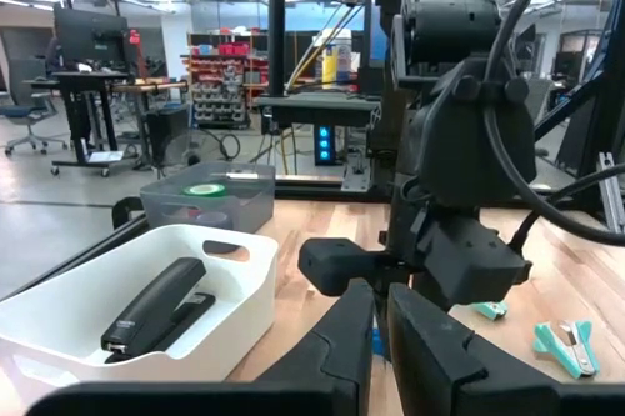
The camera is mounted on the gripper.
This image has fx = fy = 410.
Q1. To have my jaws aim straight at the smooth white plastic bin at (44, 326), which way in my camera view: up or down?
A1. Down

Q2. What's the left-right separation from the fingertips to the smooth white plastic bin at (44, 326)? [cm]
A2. Left: 23.5 cm

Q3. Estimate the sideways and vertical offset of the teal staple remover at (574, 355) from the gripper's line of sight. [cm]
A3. Right: 20.0 cm, down: 17.8 cm

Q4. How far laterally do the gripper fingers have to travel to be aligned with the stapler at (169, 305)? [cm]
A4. Left: 16.6 cm

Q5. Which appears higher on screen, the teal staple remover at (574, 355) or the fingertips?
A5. The fingertips

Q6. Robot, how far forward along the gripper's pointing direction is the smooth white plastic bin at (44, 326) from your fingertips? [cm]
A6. 16.0 cm

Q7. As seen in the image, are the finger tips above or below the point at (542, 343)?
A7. Above

